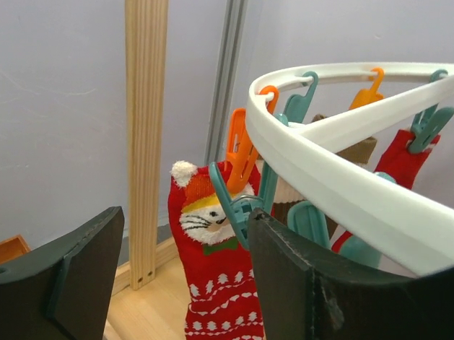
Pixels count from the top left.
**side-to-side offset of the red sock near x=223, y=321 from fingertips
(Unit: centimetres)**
Looks like 3.6 cm to the right.

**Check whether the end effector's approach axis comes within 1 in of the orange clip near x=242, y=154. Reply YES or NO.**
NO

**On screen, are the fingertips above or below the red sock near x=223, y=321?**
The fingertips appear above the red sock near x=223, y=321 in the image.

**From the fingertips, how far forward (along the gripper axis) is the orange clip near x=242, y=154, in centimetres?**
Still 5.9 cm.

